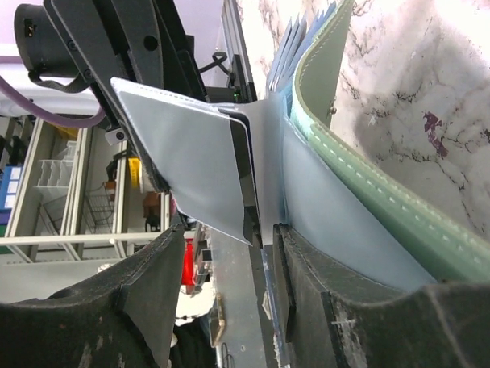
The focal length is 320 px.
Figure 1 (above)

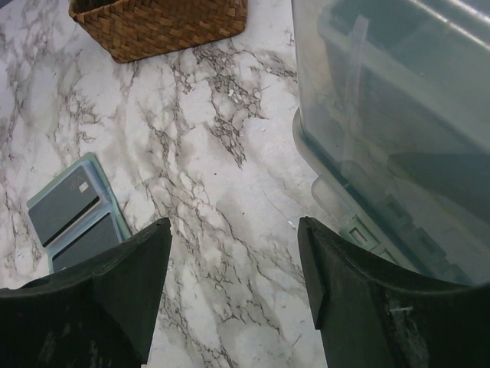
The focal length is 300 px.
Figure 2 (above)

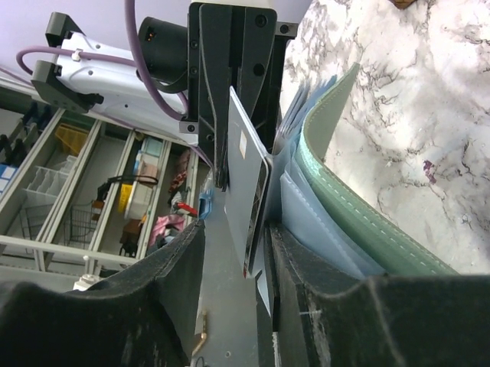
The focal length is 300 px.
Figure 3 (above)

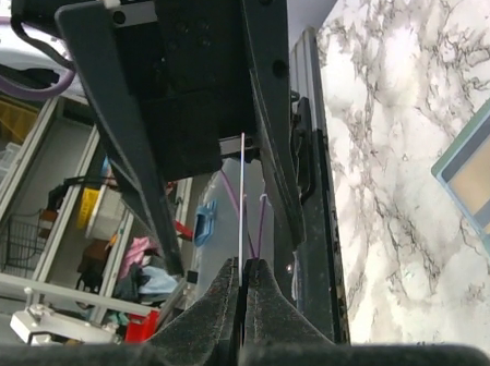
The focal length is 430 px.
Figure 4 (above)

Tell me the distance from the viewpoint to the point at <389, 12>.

about 20.5 inches

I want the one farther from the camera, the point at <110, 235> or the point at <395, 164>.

the point at <110, 235>

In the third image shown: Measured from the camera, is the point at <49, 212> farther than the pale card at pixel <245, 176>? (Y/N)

Y

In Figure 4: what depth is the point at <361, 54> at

about 21.8 inches

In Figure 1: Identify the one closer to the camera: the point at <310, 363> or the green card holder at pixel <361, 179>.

the point at <310, 363>

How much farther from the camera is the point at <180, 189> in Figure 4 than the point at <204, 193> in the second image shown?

99.7 inches

